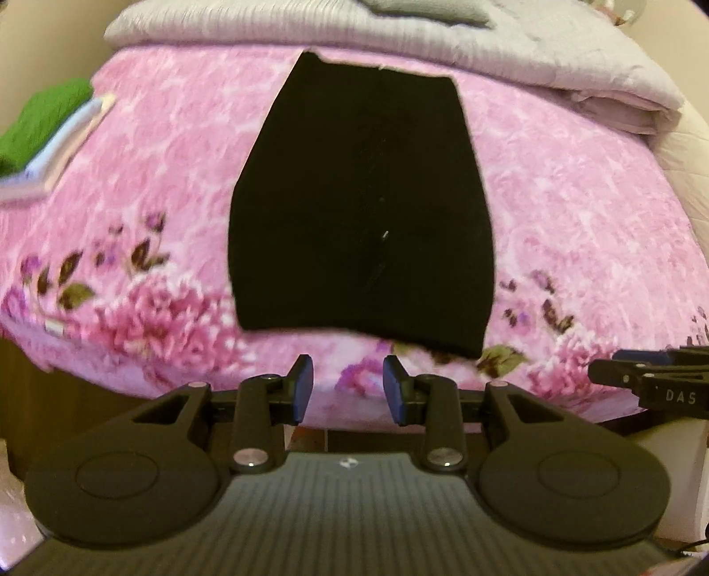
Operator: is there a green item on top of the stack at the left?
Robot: Yes, a green folded cloth sits on top of that stack.
Operator: Estimate the distance between the camera and the pink floral bedspread near <577, 212>. Give it in metres. Roughly is fine.
Robot: It's 0.57 meters away.
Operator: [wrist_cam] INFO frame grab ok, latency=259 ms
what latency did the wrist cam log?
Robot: 259 ms
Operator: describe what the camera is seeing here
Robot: A gripper faces a bed with a pink floral cover, with a black cloth laid flat in the middle, a pale quilt at the far side and a stack of folded cloths on the left.
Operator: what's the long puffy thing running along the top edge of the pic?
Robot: a rolled or folded whitish quilt
